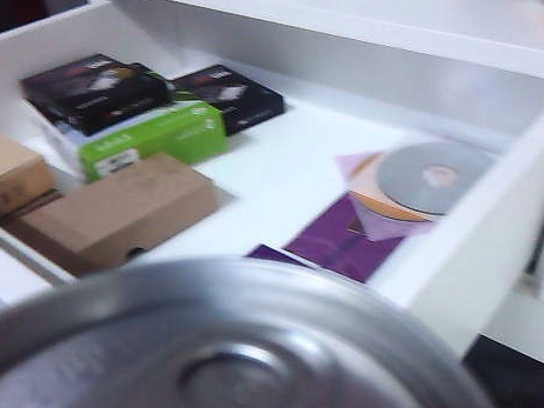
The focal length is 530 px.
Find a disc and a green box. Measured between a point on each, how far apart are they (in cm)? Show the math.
Disc: at (424, 178), depth ≈ 51.3 cm
Green box: at (188, 132), depth ≈ 53.7 cm
Offset in the image plane ≈ 23.6 cm
Depth offset = 53.7 - 51.3 = 2.4 cm
Distance = √(offset in the image plane² + depth offset²) = √(23.6² + 2.4²) = 23.7 cm
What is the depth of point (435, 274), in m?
0.266
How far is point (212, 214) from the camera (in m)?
0.501
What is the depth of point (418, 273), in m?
0.265
